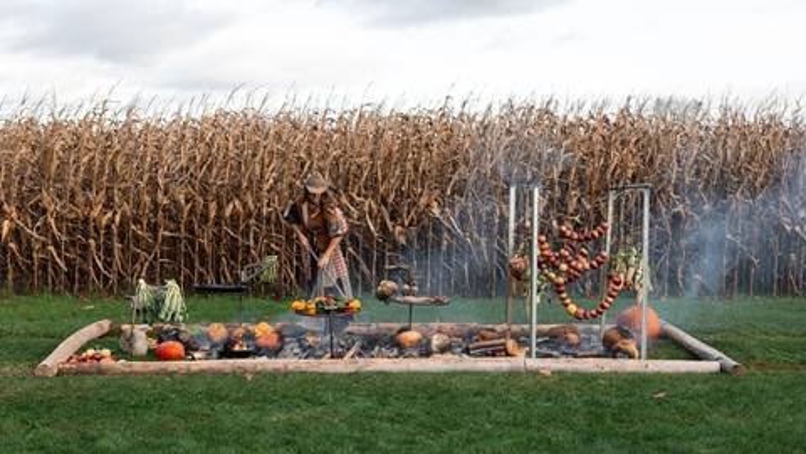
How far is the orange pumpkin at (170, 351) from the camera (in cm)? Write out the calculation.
Opposite edges: (154, 350), (185, 350)
True size ≈ 27.0 cm
Apparent size = 185 - 154 = 31 px
Focal length ≈ 1160 px
Distance from the camera = focal length × true size / apparent size = 1160 × 27.0 / 31 = 1010.3 cm
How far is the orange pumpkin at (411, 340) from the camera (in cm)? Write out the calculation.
Opposite edges: (396, 341), (423, 337)
True size ≈ 24.2 cm
Apparent size = √((423 - 396)² + (341 - 337)²) = 27 px
Distance from the camera = focal length × true size / apparent size = 1160 × 24.2 / 27 = 1039.7 cm
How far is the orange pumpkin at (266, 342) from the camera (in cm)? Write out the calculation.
Opposite edges: (254, 341), (282, 341)
True size ≈ 24.8 cm
Apparent size = 282 - 254 = 28 px
Distance from the camera = focal length × true size / apparent size = 1160 × 24.8 / 28 = 1027.4 cm
